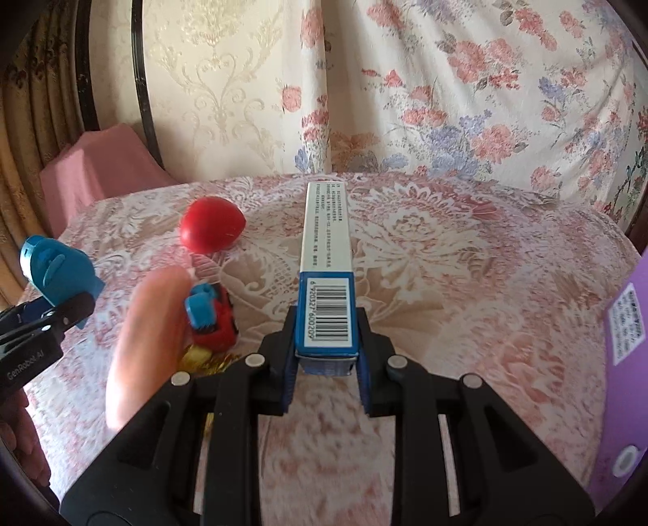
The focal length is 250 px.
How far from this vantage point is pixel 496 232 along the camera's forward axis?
25.8 centimetres

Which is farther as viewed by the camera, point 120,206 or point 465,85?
point 465,85

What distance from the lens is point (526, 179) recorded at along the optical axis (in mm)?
531

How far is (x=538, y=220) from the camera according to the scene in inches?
11.23

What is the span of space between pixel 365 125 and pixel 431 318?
465mm

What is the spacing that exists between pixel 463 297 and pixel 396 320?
0.223 feet

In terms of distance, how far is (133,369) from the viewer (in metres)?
0.112

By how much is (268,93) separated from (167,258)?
504 mm

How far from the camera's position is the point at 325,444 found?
11.7 centimetres

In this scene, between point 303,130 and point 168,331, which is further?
point 303,130

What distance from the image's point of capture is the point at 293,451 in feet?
0.371

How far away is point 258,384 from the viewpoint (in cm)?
7.1

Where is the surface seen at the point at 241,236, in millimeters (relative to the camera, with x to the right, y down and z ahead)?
(-94, -16, 257)

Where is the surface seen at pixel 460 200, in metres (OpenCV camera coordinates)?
(0.187, -0.072, 0.313)

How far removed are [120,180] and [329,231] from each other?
26.92 inches

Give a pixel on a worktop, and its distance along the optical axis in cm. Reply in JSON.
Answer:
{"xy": [466, 259], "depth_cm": 22.7}

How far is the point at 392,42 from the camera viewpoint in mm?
359

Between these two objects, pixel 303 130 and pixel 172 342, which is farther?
pixel 303 130
